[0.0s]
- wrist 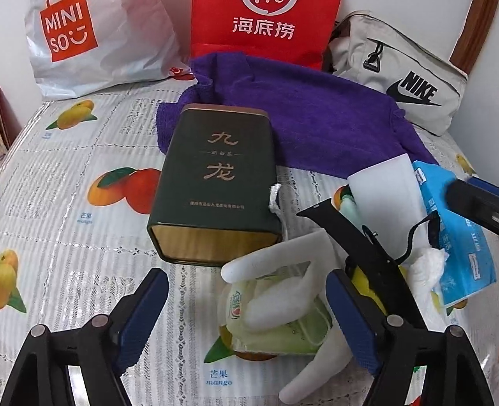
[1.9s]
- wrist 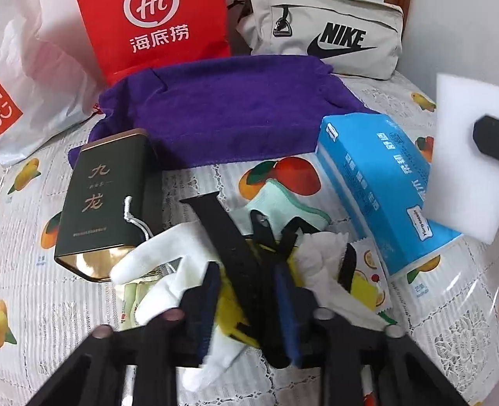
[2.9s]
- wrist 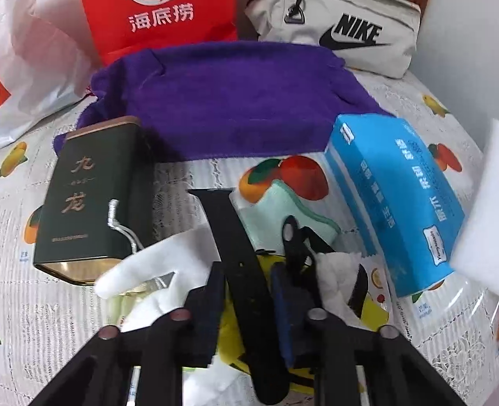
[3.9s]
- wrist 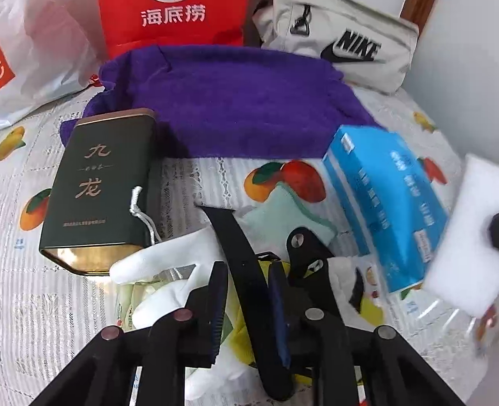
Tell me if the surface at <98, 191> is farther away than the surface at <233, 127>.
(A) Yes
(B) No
B
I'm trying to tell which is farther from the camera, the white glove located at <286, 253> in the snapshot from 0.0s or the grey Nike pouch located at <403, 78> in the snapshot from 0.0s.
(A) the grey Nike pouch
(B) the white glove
A
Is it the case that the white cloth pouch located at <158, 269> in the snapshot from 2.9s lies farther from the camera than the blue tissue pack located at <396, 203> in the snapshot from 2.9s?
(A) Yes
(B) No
B
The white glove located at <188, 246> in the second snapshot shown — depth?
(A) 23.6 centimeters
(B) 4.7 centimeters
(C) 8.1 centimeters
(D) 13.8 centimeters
D
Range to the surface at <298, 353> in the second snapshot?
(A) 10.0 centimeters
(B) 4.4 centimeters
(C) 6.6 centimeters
C
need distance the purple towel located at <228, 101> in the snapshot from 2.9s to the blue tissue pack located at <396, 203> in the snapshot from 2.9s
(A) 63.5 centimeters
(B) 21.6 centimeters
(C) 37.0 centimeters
B
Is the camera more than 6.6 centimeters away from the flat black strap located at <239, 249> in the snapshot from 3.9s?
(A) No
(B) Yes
B
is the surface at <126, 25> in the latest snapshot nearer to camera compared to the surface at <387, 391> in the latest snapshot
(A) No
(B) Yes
A
